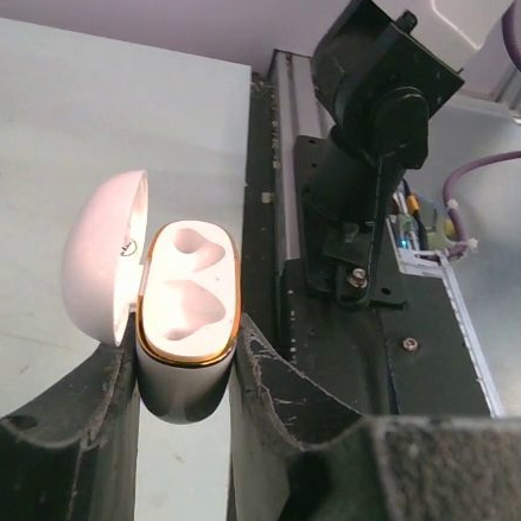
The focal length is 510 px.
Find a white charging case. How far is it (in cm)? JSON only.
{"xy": [176, 285], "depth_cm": 11.8}
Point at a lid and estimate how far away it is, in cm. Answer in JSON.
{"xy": [102, 252], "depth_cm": 10.1}
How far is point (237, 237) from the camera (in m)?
0.379
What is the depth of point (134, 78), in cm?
53.2
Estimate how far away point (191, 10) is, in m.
0.608
